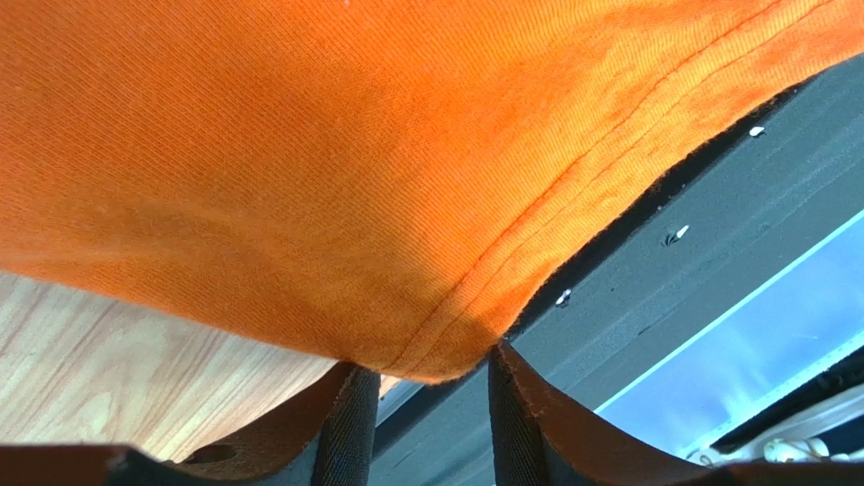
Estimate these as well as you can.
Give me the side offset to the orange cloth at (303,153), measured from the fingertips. left 0.7 inches
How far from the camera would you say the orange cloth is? approx. 3.1 inches
